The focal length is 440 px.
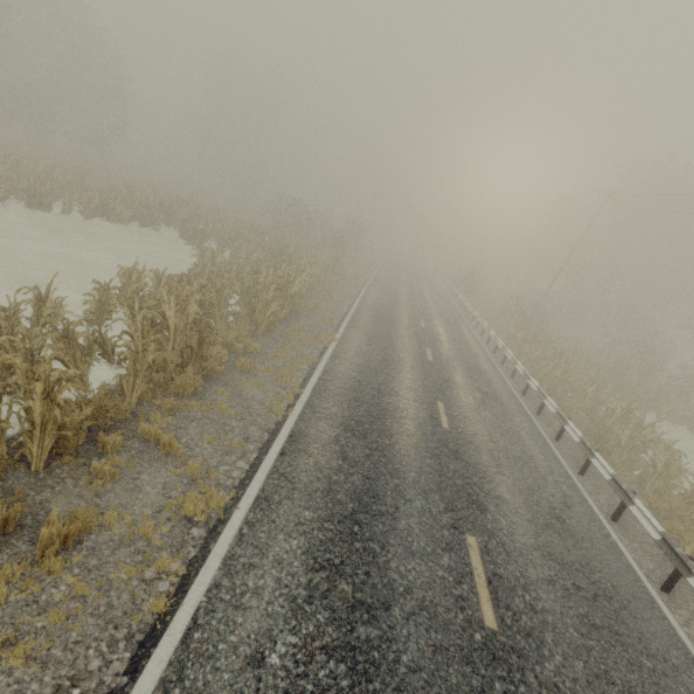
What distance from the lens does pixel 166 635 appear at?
4342mm

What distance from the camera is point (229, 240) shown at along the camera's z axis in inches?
1043

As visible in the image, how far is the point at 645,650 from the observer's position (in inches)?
262

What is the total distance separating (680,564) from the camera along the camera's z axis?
27.0 feet

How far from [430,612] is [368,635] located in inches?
40.7

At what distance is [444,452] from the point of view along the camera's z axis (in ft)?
33.2

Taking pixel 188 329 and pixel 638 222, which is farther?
pixel 638 222

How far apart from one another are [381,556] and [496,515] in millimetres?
3142

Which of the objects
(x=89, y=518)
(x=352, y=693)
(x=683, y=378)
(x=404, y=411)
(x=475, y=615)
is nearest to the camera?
(x=352, y=693)

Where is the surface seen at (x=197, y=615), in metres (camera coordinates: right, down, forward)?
(-1.60, 2.85, 4.64)

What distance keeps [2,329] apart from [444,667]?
8.45 metres

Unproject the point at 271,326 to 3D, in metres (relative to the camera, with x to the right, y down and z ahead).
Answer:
(-2.51, -0.69, 14.29)

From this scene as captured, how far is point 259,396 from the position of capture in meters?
10.0

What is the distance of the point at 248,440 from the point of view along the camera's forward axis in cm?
821

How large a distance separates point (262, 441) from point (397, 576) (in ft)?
11.4

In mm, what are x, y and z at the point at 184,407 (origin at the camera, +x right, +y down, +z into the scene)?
(-3213, 1173, 8464)

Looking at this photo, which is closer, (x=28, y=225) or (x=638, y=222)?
(x=28, y=225)

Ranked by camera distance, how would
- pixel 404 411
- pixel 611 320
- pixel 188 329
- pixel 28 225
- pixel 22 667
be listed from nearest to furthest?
pixel 22 667, pixel 188 329, pixel 404 411, pixel 28 225, pixel 611 320

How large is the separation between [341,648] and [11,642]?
3.20 meters

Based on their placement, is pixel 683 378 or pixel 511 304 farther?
pixel 511 304

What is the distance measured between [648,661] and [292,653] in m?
5.29
